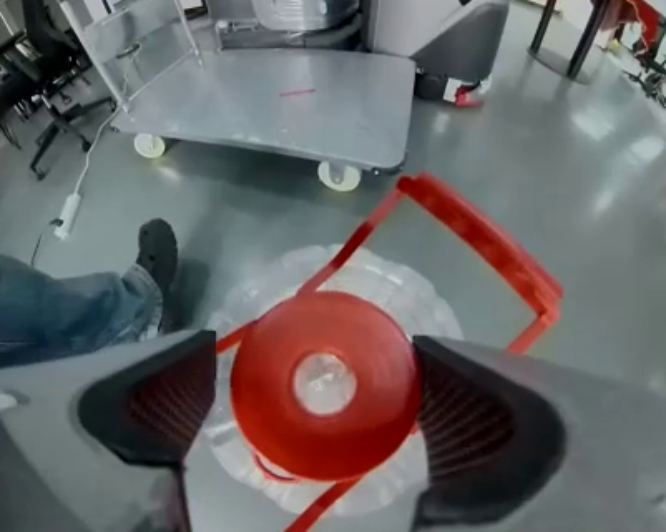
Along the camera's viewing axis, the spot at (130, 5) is 16.8 inches out.
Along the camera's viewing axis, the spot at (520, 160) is 31.4 inches out.
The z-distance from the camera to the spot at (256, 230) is 26.9 inches.
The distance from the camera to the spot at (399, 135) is 22.6 inches.
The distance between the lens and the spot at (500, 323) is 23.2 inches.
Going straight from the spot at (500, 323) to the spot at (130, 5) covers 61.7 inches.
